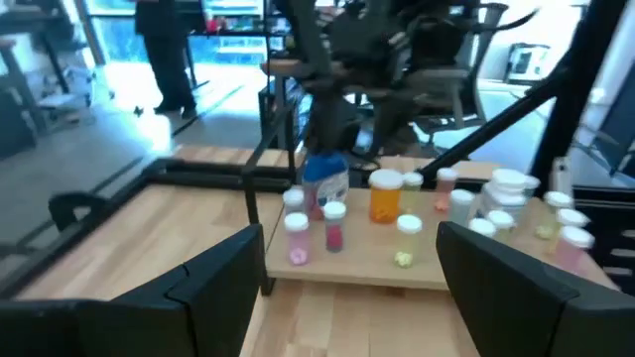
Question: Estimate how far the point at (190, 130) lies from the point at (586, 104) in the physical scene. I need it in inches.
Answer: That's roughly 124.8 in.

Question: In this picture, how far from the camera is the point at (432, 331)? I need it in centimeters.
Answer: 35.9 cm, roughly.

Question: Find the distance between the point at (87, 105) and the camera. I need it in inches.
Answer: 145.6 in or so.

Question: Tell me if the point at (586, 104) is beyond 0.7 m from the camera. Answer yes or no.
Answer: no

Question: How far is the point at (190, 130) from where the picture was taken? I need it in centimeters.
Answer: Maybe 312.9 cm.

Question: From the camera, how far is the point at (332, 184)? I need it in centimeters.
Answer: 43.5 cm, roughly.

